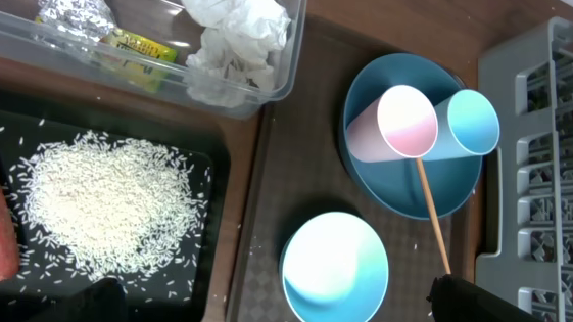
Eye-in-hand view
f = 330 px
> Of the brown serving tray at pixel column 304, row 186 and the dark blue plate at pixel column 388, row 178, which would the gripper's fingertips have to travel farther to reach?
the dark blue plate
> Is the cup at pixel column 381, row 134 currently positioned left of the claw?
no
> The cup at pixel column 381, row 134 won't move. To reach it, does the brown serving tray at pixel column 304, row 186 go up or down in the image?
up
> gripper goes 450 millimeters forward, fingertips short of the cup at pixel column 381, row 134?
no
